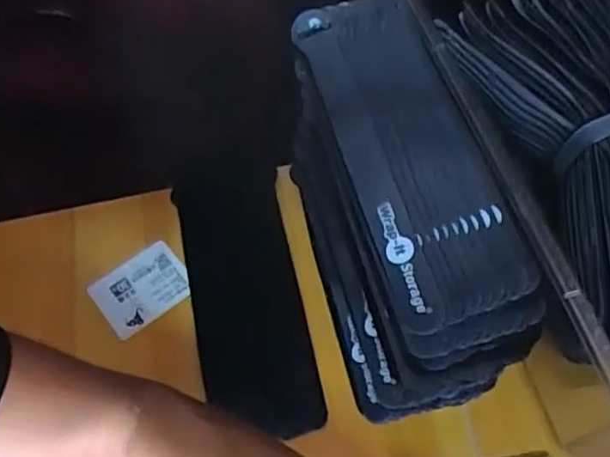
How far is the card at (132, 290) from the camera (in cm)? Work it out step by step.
Edges: (102, 315), (182, 261)
Physical size ≈ 6.5 cm
Apparent size = √((182 − 102)² + (315 − 261)²) = 97 px
Focal length ≈ 620 px
Distance = focal length × physical size / apparent size = 620 × 6.5 / 97 = 41.5 cm
